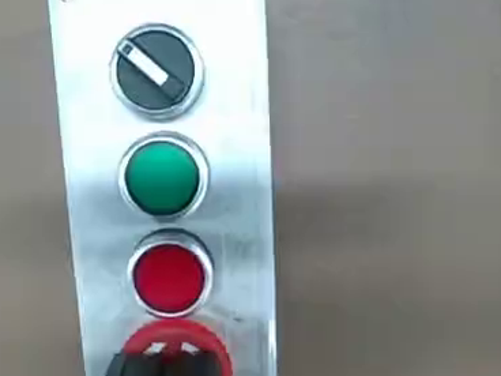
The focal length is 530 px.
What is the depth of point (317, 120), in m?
0.238
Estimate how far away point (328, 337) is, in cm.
25.6
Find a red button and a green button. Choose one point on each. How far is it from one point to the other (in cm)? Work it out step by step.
Red button: at (169, 275), depth ≈ 17.4 cm
Green button: at (162, 177), depth ≈ 17.1 cm
Difference across the image ≈ 3.2 cm
Depth difference = 17.4 - 17.1 = 0.3 cm
Total distance = sqrt(difference across the image^2 + depth difference^2) = sqrt(3.2^2 + 0.3^2) = 3.2 cm
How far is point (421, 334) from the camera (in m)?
0.253
